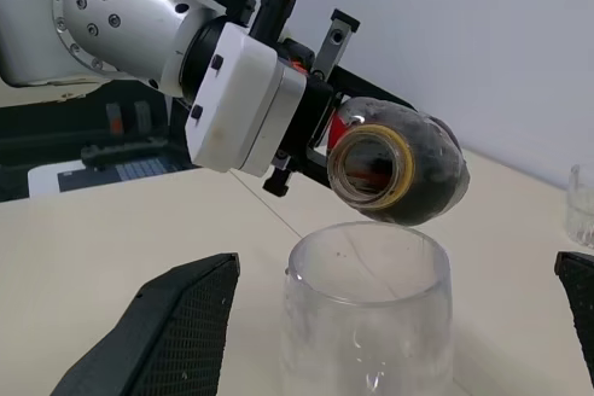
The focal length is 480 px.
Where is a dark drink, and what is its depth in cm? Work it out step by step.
Position in the image: (435, 180)
Edges: (327, 150), (468, 176)
Apparent span = sqrt((468 - 327)^2 + (176 - 150)^2) = 143 px
Real span: about 5.8 cm
Distance = focal length * real span / apparent span = 480 * 5.8 / 143 = 19.5 cm
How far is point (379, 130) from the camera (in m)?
0.17
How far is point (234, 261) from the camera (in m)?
0.10
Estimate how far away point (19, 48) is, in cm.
23.7
